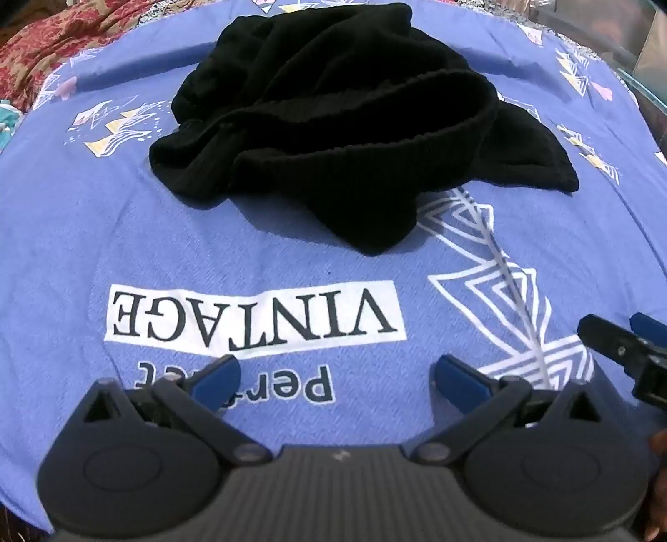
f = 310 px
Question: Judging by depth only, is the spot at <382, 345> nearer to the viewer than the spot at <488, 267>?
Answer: yes

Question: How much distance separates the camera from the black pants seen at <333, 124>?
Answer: The black pants seen at <333, 124> sits about 14.7 centimetres away.

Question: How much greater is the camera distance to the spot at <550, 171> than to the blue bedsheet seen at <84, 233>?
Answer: It's 5.4 centimetres farther away.

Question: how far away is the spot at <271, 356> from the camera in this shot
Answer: It's 13.7 centimetres away.

